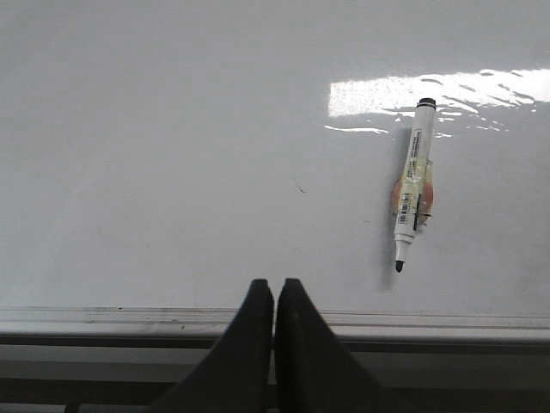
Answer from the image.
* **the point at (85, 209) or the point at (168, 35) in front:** point at (85, 209)
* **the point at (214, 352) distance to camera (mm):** 76
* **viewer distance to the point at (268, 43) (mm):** 392
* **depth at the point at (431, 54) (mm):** 384
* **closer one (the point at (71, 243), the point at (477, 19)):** point at (71, 243)
